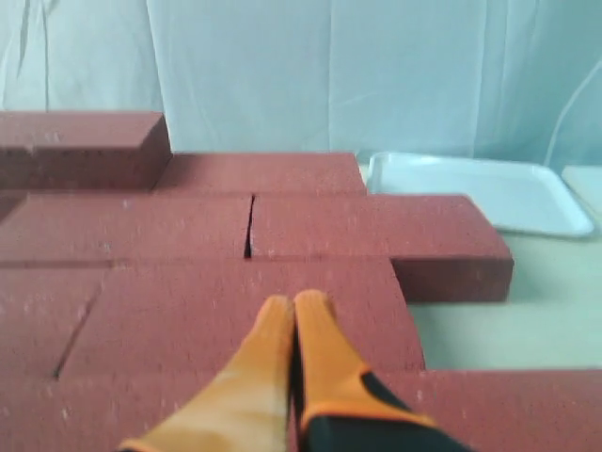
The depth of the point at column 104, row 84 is 65.4 cm.
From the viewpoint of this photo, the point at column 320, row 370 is 8.1 cm away.
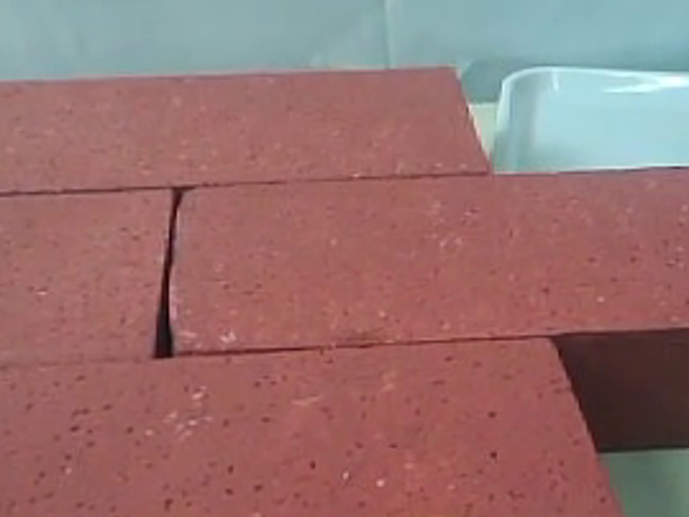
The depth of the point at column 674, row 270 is 43.9 cm.
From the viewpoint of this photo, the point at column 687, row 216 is 47.2 cm away.
